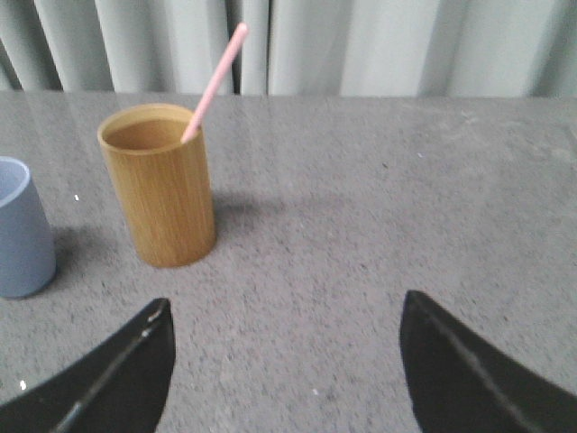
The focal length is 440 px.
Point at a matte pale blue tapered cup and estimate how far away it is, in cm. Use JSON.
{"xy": [27, 243], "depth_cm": 36.2}
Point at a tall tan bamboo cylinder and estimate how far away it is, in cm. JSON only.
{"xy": [159, 173], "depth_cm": 34.7}
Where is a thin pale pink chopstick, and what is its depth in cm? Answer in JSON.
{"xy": [241, 31], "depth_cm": 31.3}
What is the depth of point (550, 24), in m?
0.626
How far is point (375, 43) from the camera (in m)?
0.670
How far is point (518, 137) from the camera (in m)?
0.605
